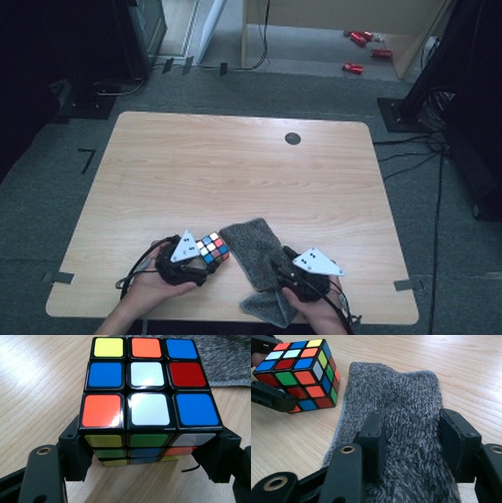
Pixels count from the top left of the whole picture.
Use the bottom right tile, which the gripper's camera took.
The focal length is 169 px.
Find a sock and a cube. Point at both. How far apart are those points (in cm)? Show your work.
Sock: pixel (398, 396), depth ≈ 16.0 cm
Cube: pixel (296, 373), depth ≈ 15.4 cm
Gap in the image plane ≈ 9.6 cm
Depth gap = 16.0 - 15.4 = 0.6 cm
Distance = sqrt(gap in the image plane^2 + depth gap^2) = sqrt(9.6^2 + 0.6^2) = 9.6 cm
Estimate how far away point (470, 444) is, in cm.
7.1
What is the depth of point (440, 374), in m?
0.224
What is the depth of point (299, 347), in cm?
17.6
